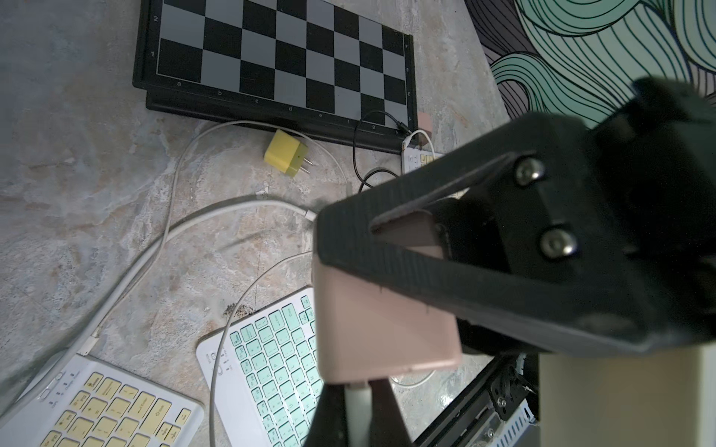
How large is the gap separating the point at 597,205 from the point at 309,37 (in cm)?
38.7

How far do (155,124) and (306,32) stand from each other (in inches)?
8.72

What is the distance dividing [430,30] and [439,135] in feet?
0.675

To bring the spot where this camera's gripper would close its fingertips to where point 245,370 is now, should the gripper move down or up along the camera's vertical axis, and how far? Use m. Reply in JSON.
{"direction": "down", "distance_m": 0.106}

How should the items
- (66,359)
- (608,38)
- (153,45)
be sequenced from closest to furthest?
1. (66,359)
2. (153,45)
3. (608,38)

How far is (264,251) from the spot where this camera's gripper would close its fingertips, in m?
0.255

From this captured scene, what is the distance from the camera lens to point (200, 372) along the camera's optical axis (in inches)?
11.00

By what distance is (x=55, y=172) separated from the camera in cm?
25.5

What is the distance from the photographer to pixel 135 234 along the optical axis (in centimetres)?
27.3

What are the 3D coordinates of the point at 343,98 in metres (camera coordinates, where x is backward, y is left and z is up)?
(-0.351, 0.014, 0.170)

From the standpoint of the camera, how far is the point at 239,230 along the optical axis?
31.4 centimetres

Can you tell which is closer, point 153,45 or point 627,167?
point 627,167

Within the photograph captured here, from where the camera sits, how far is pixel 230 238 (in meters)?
0.308

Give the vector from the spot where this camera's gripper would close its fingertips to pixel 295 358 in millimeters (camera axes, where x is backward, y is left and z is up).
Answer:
(-220, 73, -103)

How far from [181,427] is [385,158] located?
0.414 metres

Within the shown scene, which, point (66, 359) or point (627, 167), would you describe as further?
point (66, 359)

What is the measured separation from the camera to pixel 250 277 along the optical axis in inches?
12.28

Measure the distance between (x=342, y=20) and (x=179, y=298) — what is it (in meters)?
0.412

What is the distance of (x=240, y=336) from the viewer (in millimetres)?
296

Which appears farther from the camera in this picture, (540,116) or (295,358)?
(295,358)

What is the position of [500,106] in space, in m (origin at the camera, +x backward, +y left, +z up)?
(-0.556, -0.327, 0.251)

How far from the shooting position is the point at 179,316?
27.9 cm

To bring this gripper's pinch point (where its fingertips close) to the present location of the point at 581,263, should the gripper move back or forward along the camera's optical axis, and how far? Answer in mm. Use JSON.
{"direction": "back", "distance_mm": 34}

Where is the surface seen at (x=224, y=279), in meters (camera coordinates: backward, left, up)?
(-0.300, 0.154, -0.059)

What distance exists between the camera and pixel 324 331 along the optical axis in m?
0.070

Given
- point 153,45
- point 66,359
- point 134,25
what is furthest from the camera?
point 134,25

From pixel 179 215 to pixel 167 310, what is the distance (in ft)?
0.326
